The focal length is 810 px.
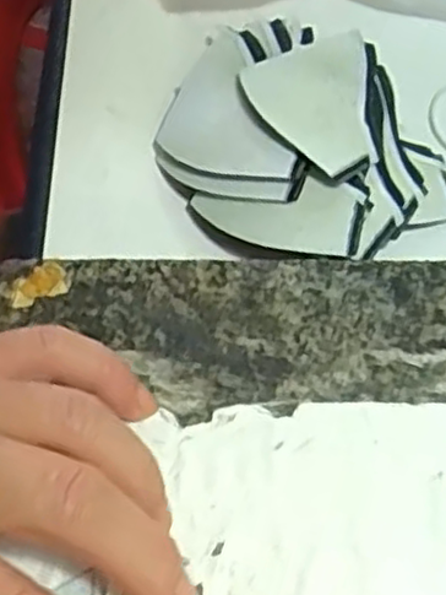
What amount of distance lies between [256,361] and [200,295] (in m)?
0.032

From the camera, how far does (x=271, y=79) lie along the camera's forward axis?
0.339 metres

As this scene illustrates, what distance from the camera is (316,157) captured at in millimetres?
311

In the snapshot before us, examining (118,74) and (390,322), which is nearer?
(390,322)

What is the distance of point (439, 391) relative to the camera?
0.272 m

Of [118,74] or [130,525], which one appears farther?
[118,74]

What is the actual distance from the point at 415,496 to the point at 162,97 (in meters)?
0.206

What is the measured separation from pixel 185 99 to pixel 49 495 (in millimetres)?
199

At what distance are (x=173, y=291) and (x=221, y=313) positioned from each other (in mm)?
19

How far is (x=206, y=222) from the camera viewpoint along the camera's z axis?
1.076ft

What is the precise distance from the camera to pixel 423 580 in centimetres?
24.7

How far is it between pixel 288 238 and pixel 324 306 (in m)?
0.034

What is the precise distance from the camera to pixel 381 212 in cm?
32.0

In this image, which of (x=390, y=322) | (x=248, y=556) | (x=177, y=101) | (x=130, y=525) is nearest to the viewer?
(x=130, y=525)

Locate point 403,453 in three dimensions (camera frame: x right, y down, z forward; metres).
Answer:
(0.058, 0.049, 0.263)

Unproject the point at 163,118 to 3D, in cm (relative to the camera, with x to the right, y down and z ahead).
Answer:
(-2.6, -7.9, 35.5)

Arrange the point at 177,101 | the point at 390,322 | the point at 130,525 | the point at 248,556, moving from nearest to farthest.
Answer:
the point at 130,525 → the point at 248,556 → the point at 390,322 → the point at 177,101

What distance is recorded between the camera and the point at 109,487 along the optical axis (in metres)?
0.224

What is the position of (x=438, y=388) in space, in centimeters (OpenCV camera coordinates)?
(7.2, 3.0, 27.2)

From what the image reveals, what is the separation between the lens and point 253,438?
267 mm

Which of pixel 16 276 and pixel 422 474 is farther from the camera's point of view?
pixel 16 276

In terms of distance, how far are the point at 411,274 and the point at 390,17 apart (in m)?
0.166

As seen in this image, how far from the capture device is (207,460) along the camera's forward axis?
264mm
